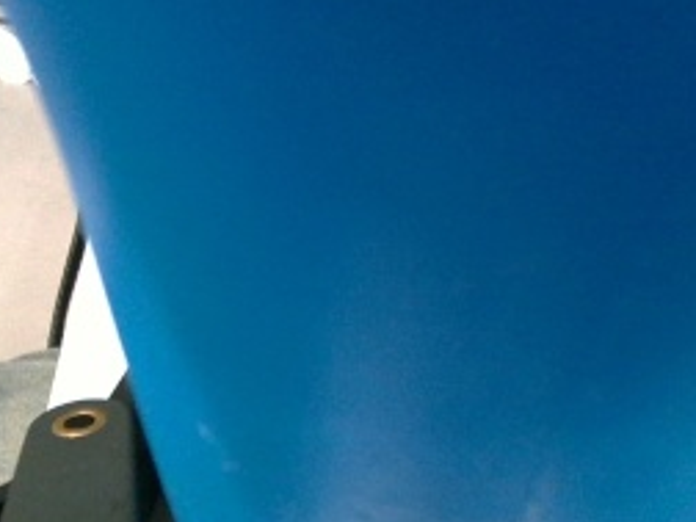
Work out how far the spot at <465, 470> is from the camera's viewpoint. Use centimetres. 5.5
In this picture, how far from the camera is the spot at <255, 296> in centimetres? 4.6
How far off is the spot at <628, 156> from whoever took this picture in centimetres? 3.8
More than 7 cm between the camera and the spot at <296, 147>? no
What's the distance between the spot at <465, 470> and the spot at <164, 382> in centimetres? 3.0
